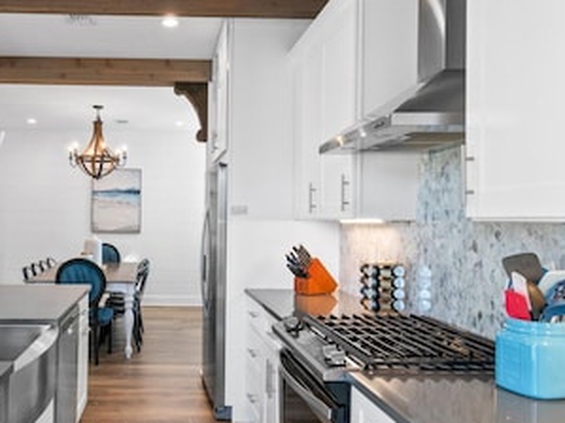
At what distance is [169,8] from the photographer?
3.83 meters

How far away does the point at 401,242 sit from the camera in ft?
10.6

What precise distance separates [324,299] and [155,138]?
629 centimetres

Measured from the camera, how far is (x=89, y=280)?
5.14m

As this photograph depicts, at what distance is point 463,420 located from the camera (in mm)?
1454

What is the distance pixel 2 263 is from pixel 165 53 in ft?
17.3

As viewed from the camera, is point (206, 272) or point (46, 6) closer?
point (46, 6)

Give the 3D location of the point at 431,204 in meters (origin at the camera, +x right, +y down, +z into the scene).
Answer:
(0.66, -0.03, 2.88)

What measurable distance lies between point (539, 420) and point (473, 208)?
0.55 m

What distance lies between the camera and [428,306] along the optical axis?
2.85m

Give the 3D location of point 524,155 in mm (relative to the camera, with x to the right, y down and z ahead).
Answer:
(549, -129, 1519)

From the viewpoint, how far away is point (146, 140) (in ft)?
29.8

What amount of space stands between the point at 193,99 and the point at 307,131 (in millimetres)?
2330

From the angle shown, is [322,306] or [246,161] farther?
[246,161]

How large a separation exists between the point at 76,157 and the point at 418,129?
5728 mm

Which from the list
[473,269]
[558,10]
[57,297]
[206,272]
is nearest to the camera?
[558,10]

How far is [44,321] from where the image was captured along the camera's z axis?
242cm

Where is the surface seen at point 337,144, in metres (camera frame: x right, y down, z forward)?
(0.22, -0.29, 2.68)

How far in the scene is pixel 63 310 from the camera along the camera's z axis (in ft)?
8.88

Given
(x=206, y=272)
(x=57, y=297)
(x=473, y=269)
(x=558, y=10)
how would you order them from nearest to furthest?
(x=558, y=10) → (x=473, y=269) → (x=57, y=297) → (x=206, y=272)

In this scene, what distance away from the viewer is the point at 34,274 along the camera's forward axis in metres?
5.96

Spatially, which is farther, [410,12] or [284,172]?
[284,172]

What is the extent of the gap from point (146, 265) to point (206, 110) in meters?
1.99
